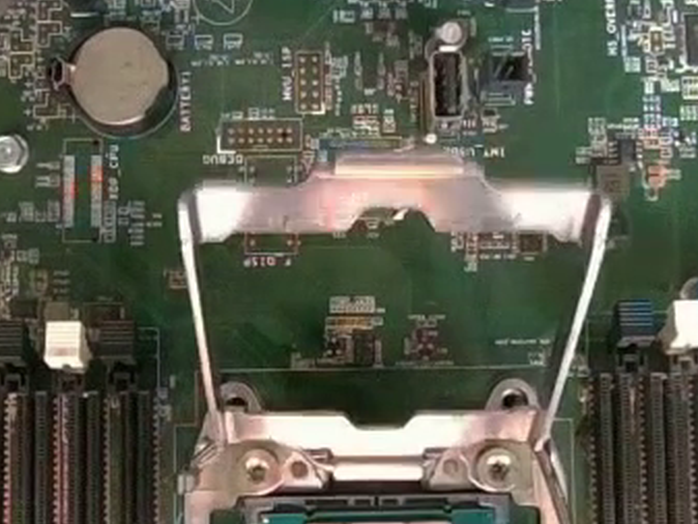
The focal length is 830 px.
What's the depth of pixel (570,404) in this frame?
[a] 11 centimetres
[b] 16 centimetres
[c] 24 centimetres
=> b
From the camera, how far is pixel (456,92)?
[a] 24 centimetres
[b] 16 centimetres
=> b
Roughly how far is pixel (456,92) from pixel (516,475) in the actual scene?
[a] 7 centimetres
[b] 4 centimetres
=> a
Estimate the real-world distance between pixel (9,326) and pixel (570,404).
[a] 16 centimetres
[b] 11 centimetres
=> b
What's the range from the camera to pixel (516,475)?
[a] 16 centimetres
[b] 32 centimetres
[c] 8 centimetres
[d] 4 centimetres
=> a
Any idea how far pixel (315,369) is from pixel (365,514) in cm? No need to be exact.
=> 3 centimetres
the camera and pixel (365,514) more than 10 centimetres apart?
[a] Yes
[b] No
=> a
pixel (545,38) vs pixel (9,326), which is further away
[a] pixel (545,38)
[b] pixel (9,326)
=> a
